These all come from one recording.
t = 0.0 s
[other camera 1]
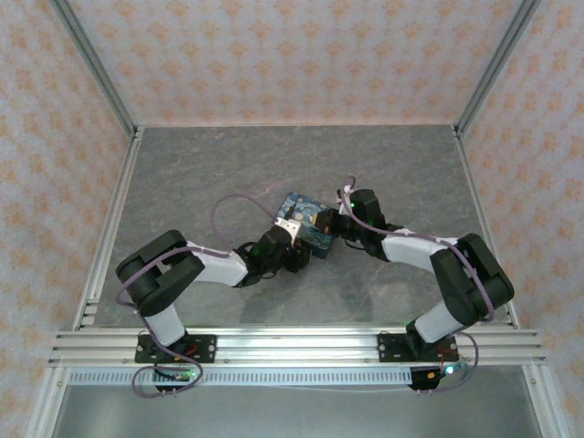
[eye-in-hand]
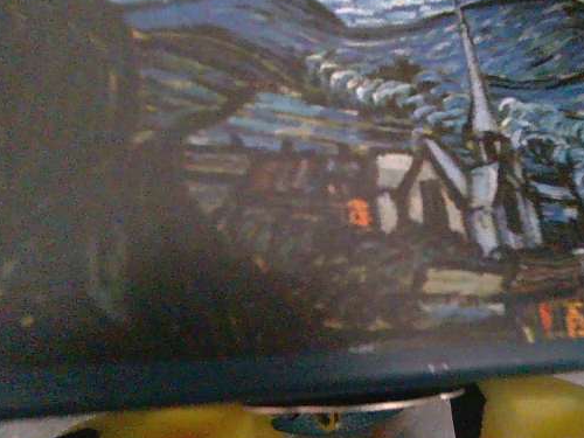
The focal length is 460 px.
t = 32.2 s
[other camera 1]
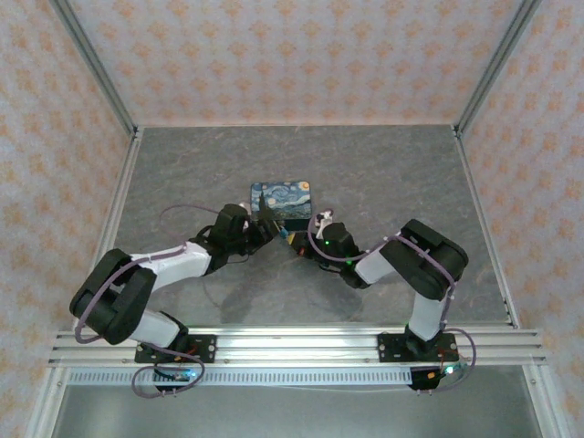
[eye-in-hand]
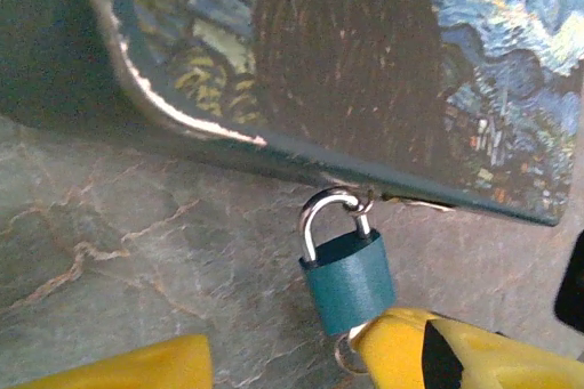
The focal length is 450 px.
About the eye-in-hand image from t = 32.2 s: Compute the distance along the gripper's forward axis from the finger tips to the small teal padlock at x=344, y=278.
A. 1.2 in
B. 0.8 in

A. 1.2 in

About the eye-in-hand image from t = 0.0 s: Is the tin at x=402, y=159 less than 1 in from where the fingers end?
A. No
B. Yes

A. No

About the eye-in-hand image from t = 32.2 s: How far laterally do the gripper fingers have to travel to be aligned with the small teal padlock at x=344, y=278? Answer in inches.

right 0.3 in

